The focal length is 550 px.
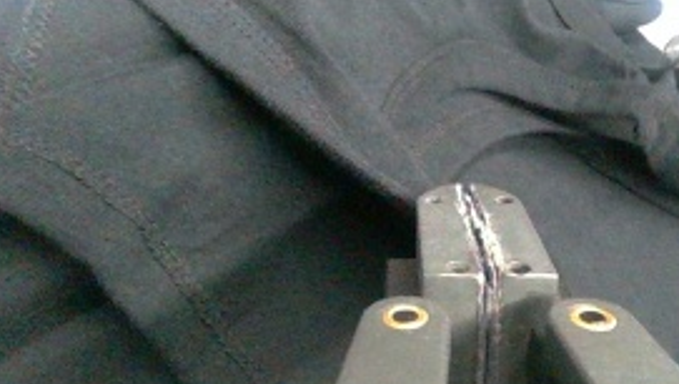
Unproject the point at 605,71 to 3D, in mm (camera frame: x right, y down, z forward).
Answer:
(114, -52, 220)

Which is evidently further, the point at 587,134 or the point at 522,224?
the point at 587,134

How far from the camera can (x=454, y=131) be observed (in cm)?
17.8

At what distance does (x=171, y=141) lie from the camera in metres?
0.115

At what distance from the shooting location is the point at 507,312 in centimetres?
7.7

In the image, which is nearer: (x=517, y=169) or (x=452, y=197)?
(x=452, y=197)

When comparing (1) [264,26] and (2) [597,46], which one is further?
(2) [597,46]

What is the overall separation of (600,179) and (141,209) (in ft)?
0.564

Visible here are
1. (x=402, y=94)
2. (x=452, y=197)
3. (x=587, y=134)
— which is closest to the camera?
(x=452, y=197)

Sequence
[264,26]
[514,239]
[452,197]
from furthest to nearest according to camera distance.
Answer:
[264,26], [452,197], [514,239]

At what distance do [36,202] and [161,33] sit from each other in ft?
0.132

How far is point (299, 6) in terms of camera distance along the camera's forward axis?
14.3 cm

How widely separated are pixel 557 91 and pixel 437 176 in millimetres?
80

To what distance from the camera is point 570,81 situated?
0.701 feet

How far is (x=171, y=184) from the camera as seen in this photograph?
10.5 cm

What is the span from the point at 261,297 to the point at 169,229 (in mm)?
21

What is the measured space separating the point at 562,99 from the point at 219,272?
161 millimetres

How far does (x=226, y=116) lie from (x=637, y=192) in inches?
6.91

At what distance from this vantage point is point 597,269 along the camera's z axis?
0.598 ft

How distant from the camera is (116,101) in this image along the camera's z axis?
12.5cm

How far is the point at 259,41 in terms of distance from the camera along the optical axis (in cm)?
12.9

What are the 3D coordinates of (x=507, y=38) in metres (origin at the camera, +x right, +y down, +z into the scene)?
(0.066, -0.060, 0.208)

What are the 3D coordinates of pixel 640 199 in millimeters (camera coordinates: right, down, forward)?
(125, 3, 212)
